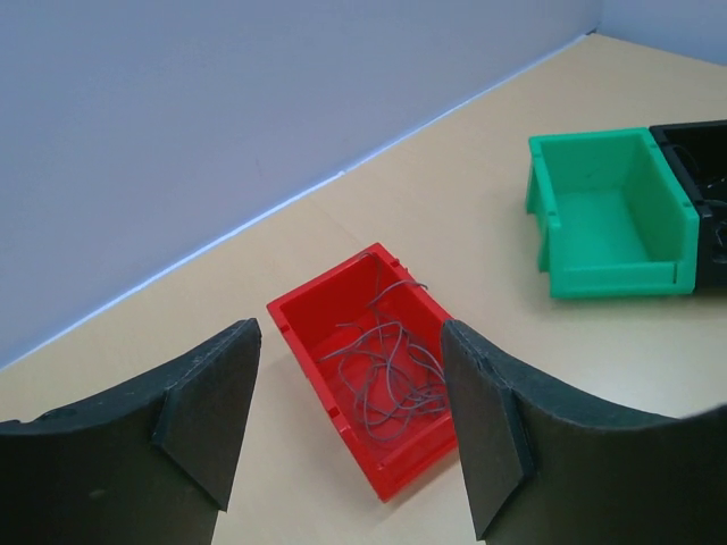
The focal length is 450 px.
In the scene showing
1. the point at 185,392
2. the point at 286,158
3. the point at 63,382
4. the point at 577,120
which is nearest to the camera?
the point at 185,392

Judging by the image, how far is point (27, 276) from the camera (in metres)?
0.460

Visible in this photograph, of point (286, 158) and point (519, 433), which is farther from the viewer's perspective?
point (286, 158)

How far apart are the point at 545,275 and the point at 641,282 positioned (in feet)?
0.296

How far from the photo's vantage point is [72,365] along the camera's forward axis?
487 mm

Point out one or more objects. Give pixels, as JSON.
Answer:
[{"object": "red bin", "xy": [303, 341]}]

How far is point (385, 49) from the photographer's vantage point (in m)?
0.560

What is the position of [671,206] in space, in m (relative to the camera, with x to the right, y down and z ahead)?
(0.274, -0.065, 0.395)

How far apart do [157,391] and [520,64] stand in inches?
31.63

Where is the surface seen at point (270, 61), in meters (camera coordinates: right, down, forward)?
(-0.104, -0.237, 0.482)

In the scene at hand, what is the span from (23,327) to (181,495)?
0.530 meters

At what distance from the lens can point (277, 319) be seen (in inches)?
14.81

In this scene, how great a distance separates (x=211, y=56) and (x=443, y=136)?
0.336m

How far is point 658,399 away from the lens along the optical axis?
14.12 inches

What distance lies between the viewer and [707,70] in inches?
25.29

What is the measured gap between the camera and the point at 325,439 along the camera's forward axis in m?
0.384

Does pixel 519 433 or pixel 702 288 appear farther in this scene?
pixel 702 288

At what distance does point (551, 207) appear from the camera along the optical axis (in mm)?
406
